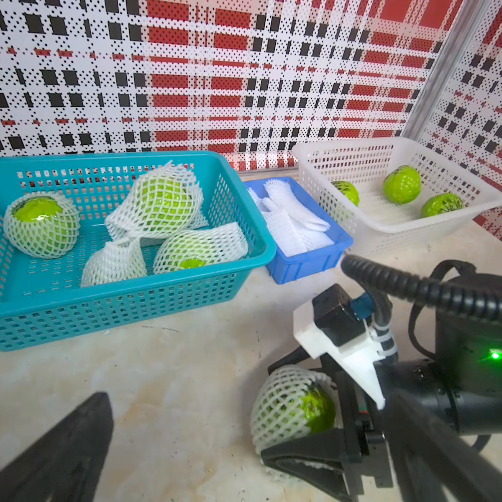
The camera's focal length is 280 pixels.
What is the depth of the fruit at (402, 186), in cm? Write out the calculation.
True size: about 7.1 cm
Opposite edges: (392, 172), (413, 200)
Apparent size = sqrt((413 - 392)^2 + (200 - 172)^2) = 35 px
Distance = focal length * true size / apparent size = 280 * 7.1 / 35 = 56.8 cm
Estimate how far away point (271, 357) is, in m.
0.351
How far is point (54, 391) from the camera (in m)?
0.291
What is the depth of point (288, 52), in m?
0.582
